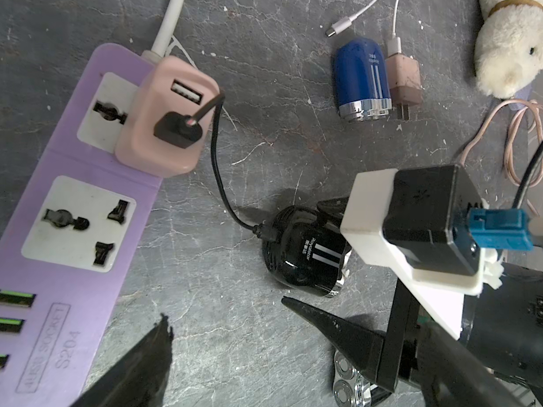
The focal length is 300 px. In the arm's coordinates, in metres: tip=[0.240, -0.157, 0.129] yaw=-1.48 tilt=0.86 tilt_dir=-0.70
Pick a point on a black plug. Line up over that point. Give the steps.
Black plug: at (177, 128)
Where the gripper would land: (177, 278)
Error right in the picture ~ -0.028 m
Error up in the picture ~ 0.069 m
Picture right, in the arm's axes = (cos(yaw), sin(yaw)) = (cos(-1.48), sin(-1.48)) = (0.091, -0.996)
Picture up, in the arm's axes = (-sin(yaw), cos(yaw)) = (0.996, 0.091)
Move = error right * picture right + error up * picture up = -0.028 * (0.091, -0.996) + 0.069 * (0.996, 0.091) = (0.066, 0.034) m
Target = tip + move = (0.240, -0.157) + (0.066, 0.034) = (0.306, -0.123) m
Length of the move = sqrt(0.066**2 + 0.034**2) = 0.074 m
Lined up before moving (within 0.02 m)? 0.074 >= 0.02, so no
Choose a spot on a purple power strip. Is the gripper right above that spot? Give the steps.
Purple power strip: at (50, 352)
Where the gripper would land: (177, 278)
Error right in the picture ~ -0.061 m
Error up in the picture ~ -0.015 m
Picture right, in the arm's axes = (cos(yaw), sin(yaw)) = (cos(-1.48), sin(-1.48)) = (0.091, -0.996)
Picture up, in the arm's axes = (-sin(yaw), cos(yaw)) = (0.996, 0.091)
Move = error right * picture right + error up * picture up = -0.061 * (0.091, -0.996) + (-0.015) * (0.996, 0.091) = (-0.020, 0.059) m
Target = tip + move = (0.240, -0.157) + (-0.020, 0.059) = (0.220, -0.098) m
Length of the move = sqrt((-0.020)**2 + 0.059**2) = 0.062 m
Lined up (within 0.02 m)? 0.062 >= 0.02, so no
